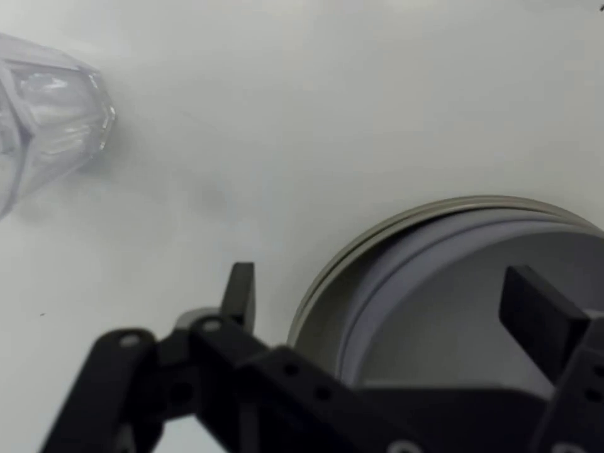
Report the depth value at the point at x=282, y=321.
32.2 centimetres
Report the depth value at the point at x=569, y=378.
9.0 centimetres
Report the depth value at the point at x=75, y=357.
32.9 centimetres
Report the depth value at the point at x=197, y=280.
31.2 centimetres
Report the depth value at the point at x=285, y=370.
9.1 centimetres
Report the depth value at the point at x=187, y=154.
28.7 centimetres
